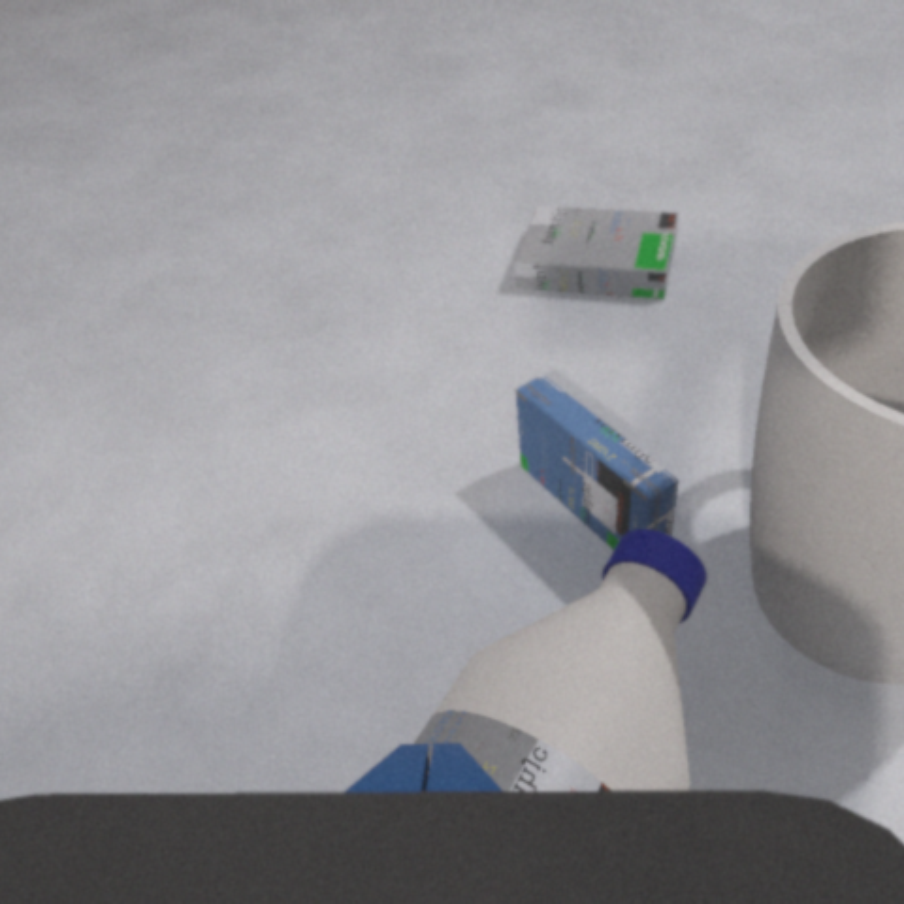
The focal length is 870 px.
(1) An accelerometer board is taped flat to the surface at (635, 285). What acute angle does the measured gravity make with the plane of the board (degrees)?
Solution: about 0 degrees
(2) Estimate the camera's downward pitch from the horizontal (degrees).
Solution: about 45 degrees
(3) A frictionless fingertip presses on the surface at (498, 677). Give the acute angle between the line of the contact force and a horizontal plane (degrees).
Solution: about 62 degrees
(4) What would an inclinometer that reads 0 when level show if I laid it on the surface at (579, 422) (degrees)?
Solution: about 1 degree
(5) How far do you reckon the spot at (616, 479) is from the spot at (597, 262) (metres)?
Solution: about 0.170 m
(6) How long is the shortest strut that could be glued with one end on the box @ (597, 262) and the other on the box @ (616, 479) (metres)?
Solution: about 0.115 m
